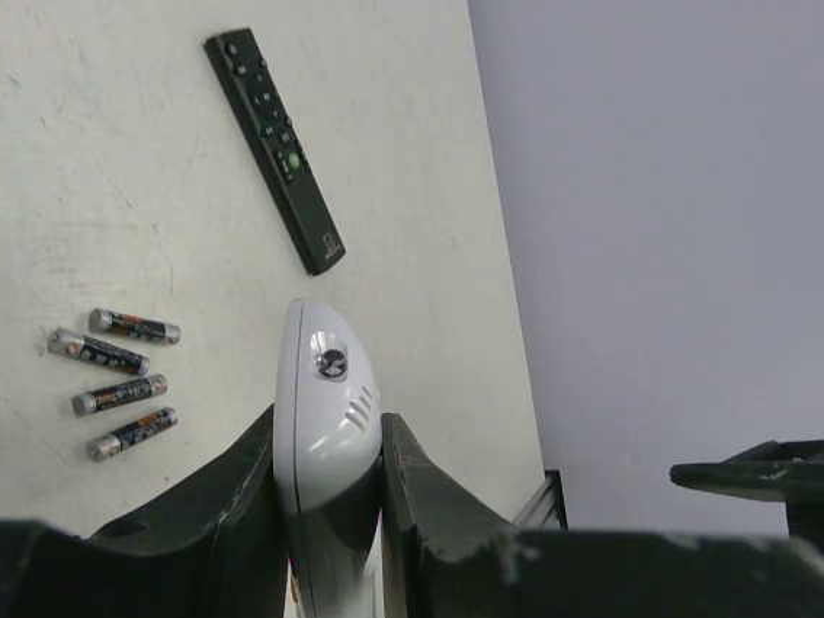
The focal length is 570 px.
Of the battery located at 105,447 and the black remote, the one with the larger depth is the black remote.
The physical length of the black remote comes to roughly 0.15 metres.
